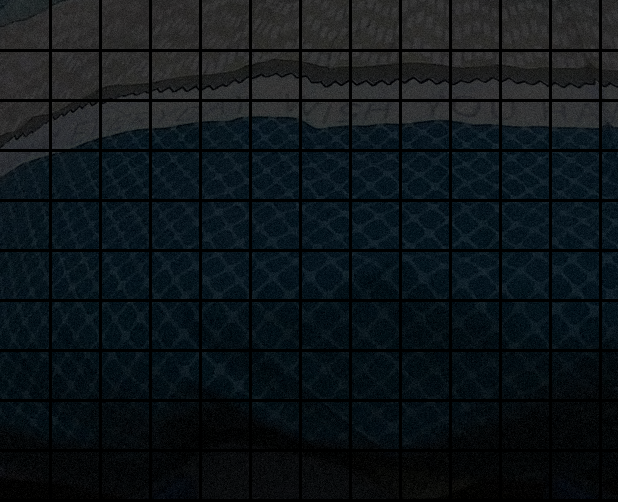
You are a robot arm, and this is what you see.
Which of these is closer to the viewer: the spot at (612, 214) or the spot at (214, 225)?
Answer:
The spot at (612, 214)
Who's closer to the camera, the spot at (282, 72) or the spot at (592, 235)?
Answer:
The spot at (592, 235)
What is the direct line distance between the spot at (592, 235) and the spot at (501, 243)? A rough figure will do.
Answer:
Approx. 4cm
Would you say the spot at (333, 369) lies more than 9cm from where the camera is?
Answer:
Yes
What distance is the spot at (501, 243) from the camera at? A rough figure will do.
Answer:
Approx. 23cm
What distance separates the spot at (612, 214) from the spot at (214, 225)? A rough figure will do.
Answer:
Approx. 19cm
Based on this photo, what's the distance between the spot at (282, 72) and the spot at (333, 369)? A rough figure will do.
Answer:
Approx. 20cm
